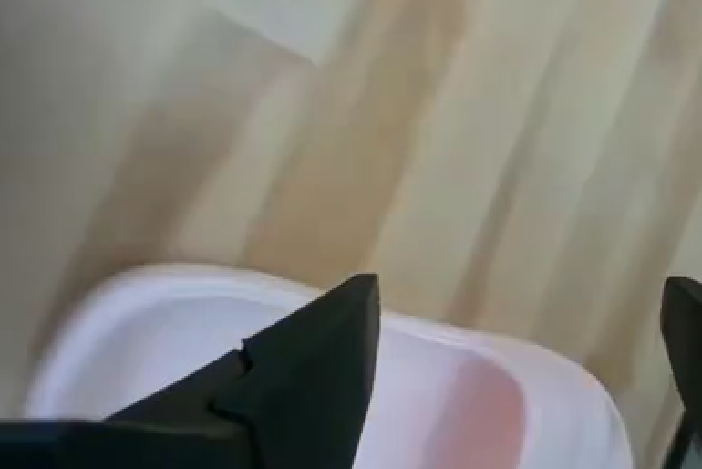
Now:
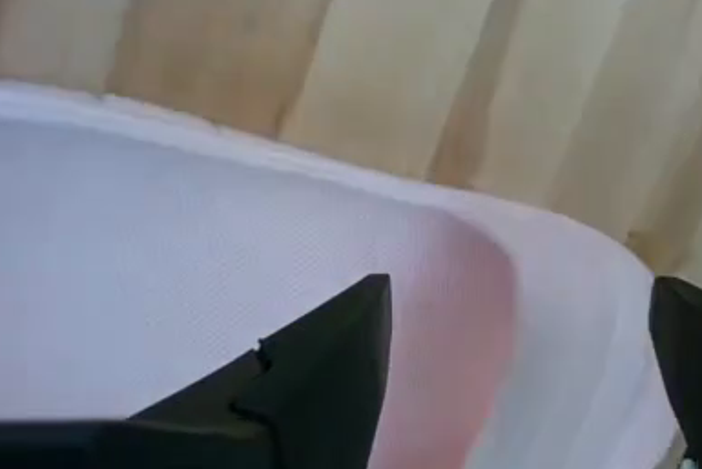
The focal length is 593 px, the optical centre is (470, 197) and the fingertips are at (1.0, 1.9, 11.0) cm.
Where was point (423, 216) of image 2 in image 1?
[454, 354]
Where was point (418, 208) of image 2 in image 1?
[449, 348]
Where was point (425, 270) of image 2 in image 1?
[447, 394]
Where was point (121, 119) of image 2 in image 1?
[259, 290]
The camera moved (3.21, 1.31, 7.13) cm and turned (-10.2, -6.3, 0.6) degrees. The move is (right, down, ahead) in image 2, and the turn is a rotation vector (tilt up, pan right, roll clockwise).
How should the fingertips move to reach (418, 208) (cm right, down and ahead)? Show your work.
In image 1: (449, 348)
Lens distortion: small
With the camera's turn undone = (449, 348) rotated by (10.2, 6.3, -0.6) degrees = (515, 239)
Shift in x = 515 - 418 = 97 px
Pixels from centre = 515 - 470 = 45 px
Depth = (focal length * move right - pixels from centre * move ahead) / shift = (593 * 3.21 - 45 * 7.13) / 97 = (1903.53 - 320.85) / 97 = 1582.68 / 97 = 16.3 cm
Right of the camera = (x - centre x) * depth / focal length = (418 - 470) * 16.3 / 593 = -1.4 cm
Down from the camera = (y - centre y) * depth / focal length = (208 - 197) * 16.3 / 593 = 0.3 cm
Offset = (right, down, depth) - fingertips = (-1.4, 0.3, 16.3) - (1.0, 1.9, 11.0) = (-2.4, -1.6, 5.3) cm
Between the fingers? no
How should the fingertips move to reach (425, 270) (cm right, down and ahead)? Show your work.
In image 1: (447, 394)
Lens distortion: small
With the camera's turn undone = (447, 394) rotated by (10.2, 6.3, -0.6) degrees = (514, 282)
Shift in x = 514 - 425 = 89 px
Pixels from centre = 514 - 470 = 44 px
Depth = (focal length * move right - pixels from centre * move ahead) / shift = (593 * 3.21 - 44 * 7.13) / 89 = (1903.53 - 313.72) / 89 = 1589.81 / 89 = 17.9 cm
Right of the camera = (x - centre x) * depth / focal length = (425 - 470) * 17.9 / 593 = -1.4 cm
Down from the camera = (y - centre y) * depth / focal length = (270 - 197) * 17.9 / 593 = 2.2 cm
Offset = (right, down, depth) - fingertips = (-1.4, 2.2, 17.9) - (1.0, 1.9, 11.0) = (-2.4, 0.3, 6.9) cm
Between the fingers? no
